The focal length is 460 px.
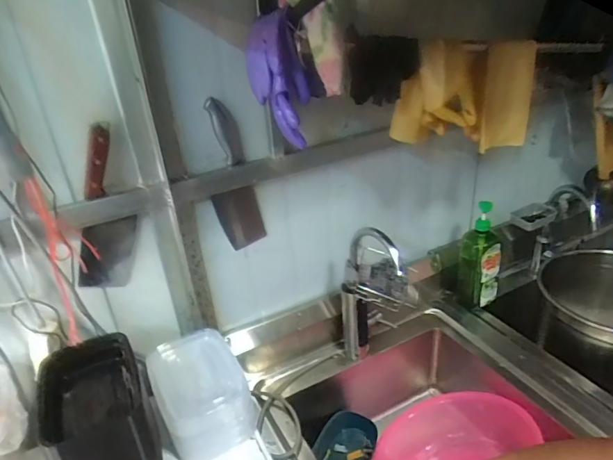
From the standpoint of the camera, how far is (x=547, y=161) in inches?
49.73

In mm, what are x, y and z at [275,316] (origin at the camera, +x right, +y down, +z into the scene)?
(-70, 195, 1025)

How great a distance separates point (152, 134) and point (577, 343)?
1.010 m

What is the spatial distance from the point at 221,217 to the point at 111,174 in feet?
0.698

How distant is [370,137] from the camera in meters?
0.883

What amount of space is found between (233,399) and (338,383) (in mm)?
499

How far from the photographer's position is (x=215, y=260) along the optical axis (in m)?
0.897

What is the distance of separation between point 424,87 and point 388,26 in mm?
125

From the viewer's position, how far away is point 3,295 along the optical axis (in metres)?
0.732

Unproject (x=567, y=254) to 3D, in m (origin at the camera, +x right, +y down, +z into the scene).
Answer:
(0.681, 0.064, 1.188)

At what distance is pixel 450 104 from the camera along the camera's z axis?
72.6 centimetres

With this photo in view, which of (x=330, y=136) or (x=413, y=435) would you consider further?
(x=413, y=435)

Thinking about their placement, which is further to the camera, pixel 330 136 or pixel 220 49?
pixel 330 136

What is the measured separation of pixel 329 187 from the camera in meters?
0.936

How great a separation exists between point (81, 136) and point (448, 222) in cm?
87.7

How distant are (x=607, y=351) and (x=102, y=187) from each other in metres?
1.061

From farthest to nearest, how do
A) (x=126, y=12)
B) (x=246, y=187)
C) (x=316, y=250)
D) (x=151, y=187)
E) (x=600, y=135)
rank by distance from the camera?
(x=600, y=135) > (x=316, y=250) > (x=246, y=187) > (x=151, y=187) > (x=126, y=12)

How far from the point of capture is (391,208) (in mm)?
1068

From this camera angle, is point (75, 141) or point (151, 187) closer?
point (75, 141)

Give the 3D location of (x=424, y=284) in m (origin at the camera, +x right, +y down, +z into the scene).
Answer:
(0.308, 0.142, 1.182)

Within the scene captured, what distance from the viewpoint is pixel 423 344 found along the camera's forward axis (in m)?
1.185

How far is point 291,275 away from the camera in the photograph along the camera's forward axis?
39.41 inches

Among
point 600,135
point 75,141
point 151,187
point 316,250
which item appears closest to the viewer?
point 75,141
